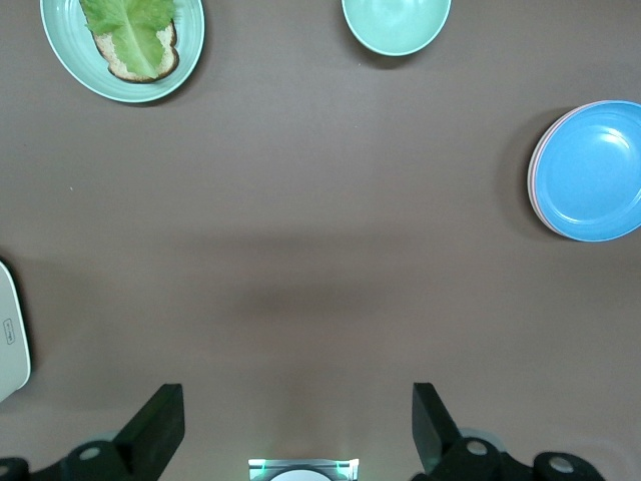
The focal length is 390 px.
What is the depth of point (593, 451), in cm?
70.8
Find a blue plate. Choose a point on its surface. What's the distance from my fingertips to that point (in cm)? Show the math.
Where the fingertips would meet: pixel (299, 391), depth ≈ 16.4 cm
Blue plate: pixel (586, 184), depth ≈ 57.6 cm
Ahead = object depth - fingertip depth = 57.6 - 16.4 = 41.2 cm
Right of the fingertips ≈ 40.4 cm
Down from the fingertips ≈ -15.2 cm
Distance = √(ahead² + right² + down²) = √(41.2² + 40.4² + (-15.2)²) = 59.7 cm
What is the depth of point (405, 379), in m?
0.65
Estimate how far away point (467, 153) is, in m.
0.57
